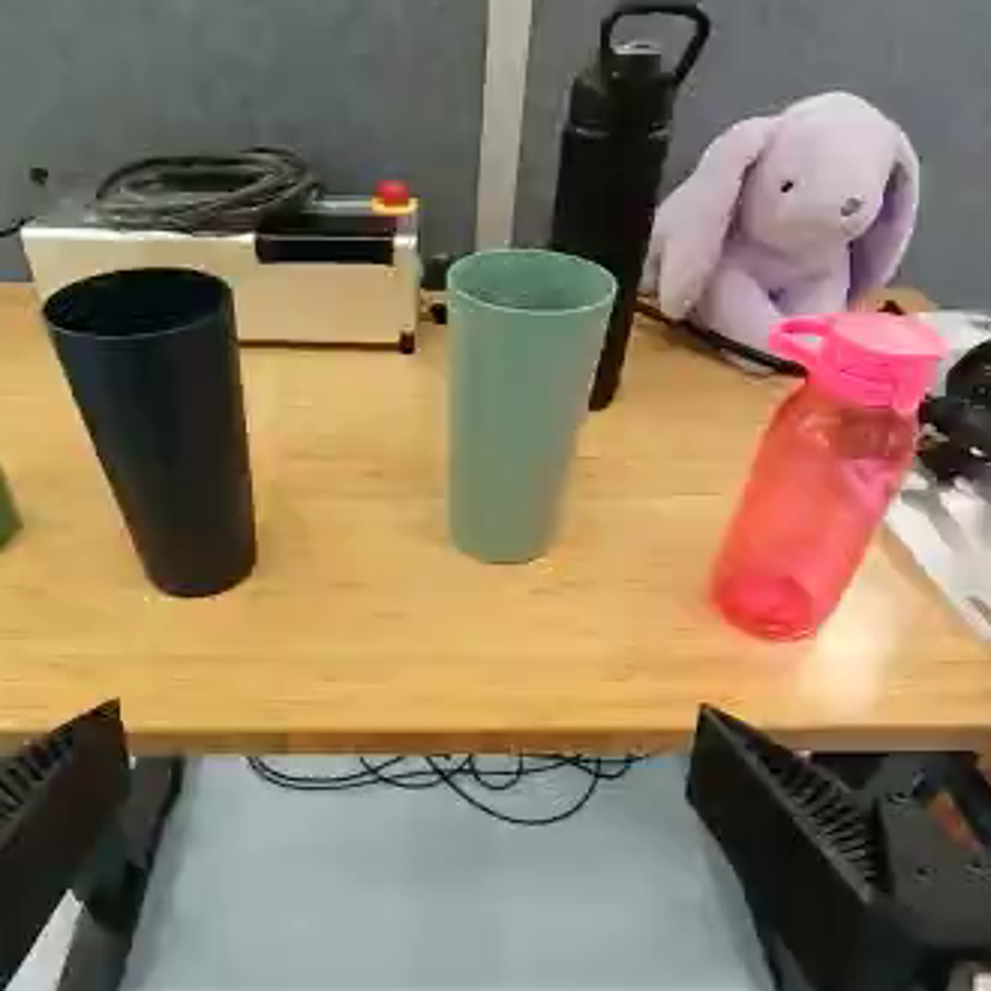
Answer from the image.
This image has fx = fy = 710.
Question: Please estimate the real-world length of the pink bottle at (821, 484), taking its longest visible dimension. (Unit: cm) Answer in JSON.
Answer: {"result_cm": 17.6}

Question: The wooden table at (325, 692) is how far from the camera in cm? Answer in JSON.
Answer: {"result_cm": 38.0}

Question: The plush rabbit at (809, 214) or the black cup at (163, 439), which one's closer? Answer in JSON.
Answer: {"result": "black cup"}

Question: closer to camera: the pale green cup at (524, 409) or the black bottle at (617, 169)? Answer in JSON.
Answer: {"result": "pale green cup"}

Question: For the log: distance between the black bottle at (617, 169) and the wooden table at (325, 692) in cm? Answer in JSON.
Answer: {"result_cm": 39.5}

